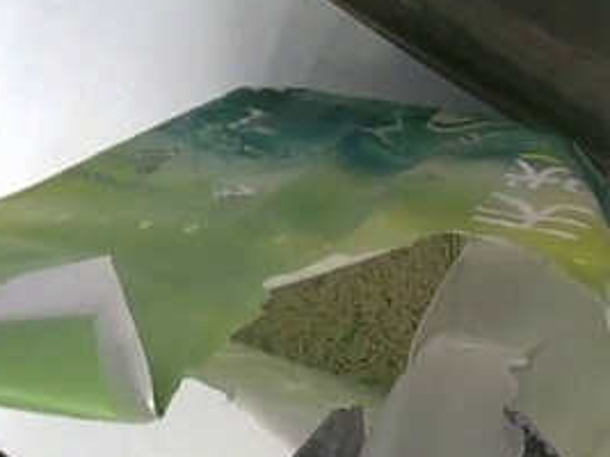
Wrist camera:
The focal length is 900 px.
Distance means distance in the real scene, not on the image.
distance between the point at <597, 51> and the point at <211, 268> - 25.2 cm.
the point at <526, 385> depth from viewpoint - 15.6 cm.
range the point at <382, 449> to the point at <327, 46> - 34.9 cm.
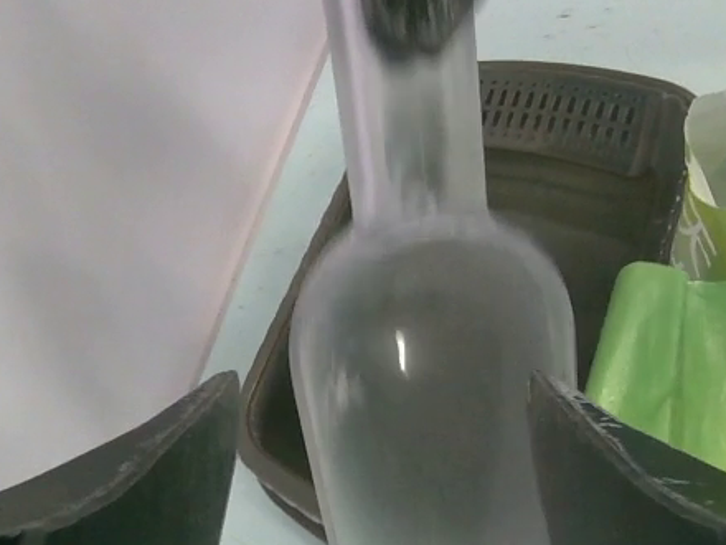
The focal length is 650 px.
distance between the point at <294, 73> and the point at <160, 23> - 16.3 cm.
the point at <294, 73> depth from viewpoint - 65.2 cm.
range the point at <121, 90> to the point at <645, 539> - 50.5 cm.
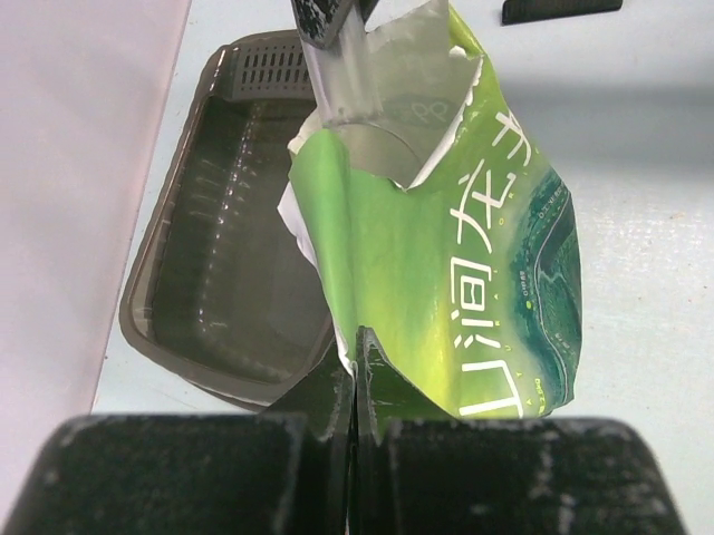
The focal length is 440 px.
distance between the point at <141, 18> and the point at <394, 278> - 56.7 cm.
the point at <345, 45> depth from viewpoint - 17.6 cm.
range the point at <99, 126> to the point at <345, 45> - 46.2 cm.
